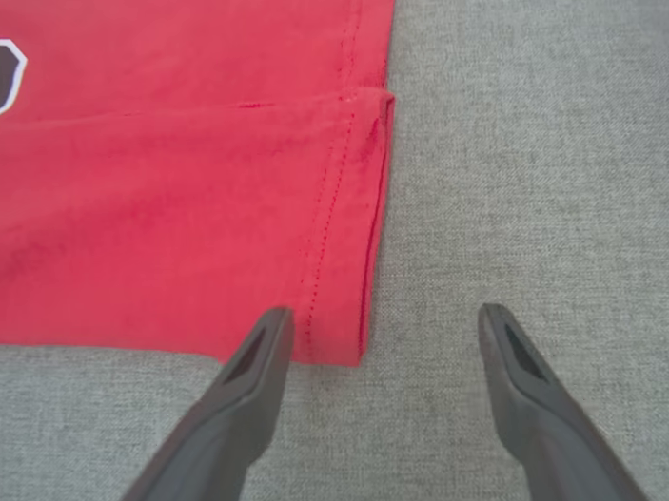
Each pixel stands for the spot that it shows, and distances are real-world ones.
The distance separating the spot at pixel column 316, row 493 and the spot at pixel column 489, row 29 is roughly 0.17 metres.
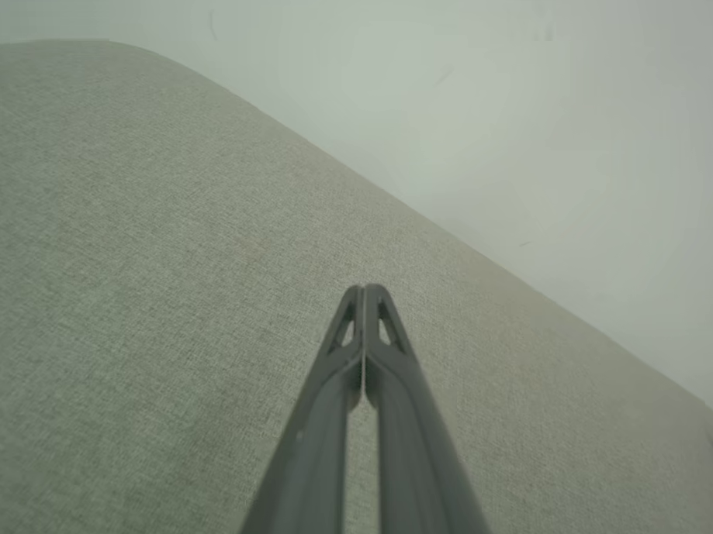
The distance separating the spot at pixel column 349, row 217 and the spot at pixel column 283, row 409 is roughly 0.20 metres.
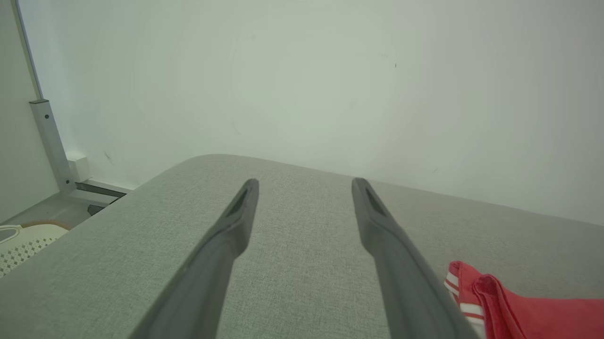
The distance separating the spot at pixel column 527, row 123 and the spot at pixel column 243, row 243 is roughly 0.77 metres.
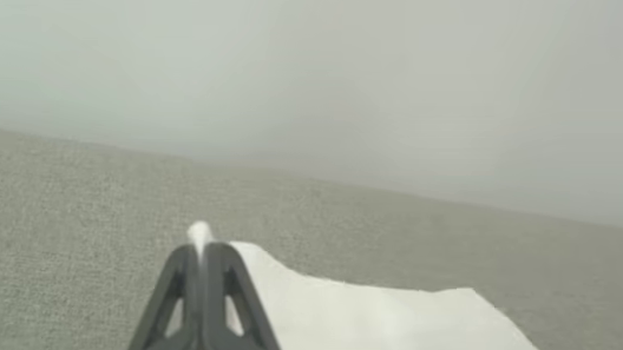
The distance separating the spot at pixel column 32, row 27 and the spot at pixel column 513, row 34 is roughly 0.38 metres.
